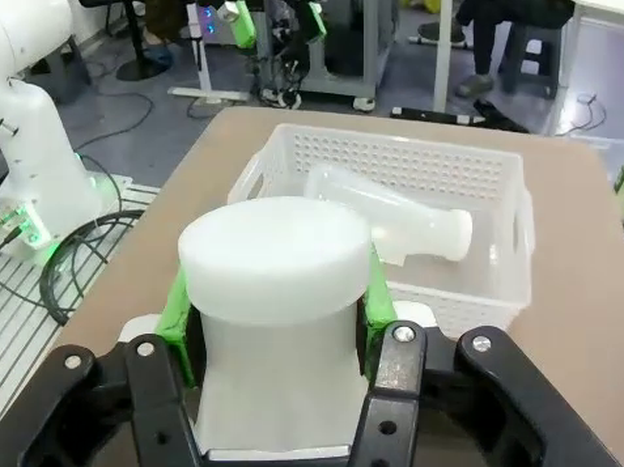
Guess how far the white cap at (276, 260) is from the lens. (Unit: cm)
10.7 centimeters
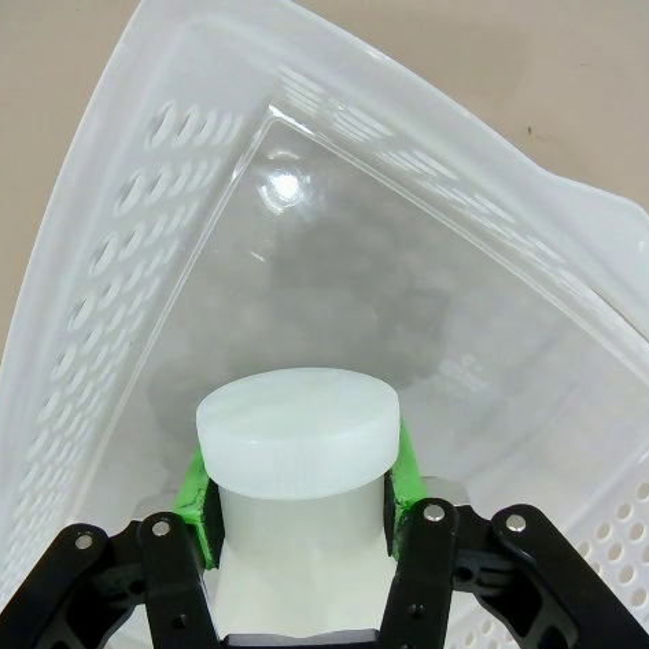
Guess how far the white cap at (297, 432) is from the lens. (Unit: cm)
11.1 centimeters
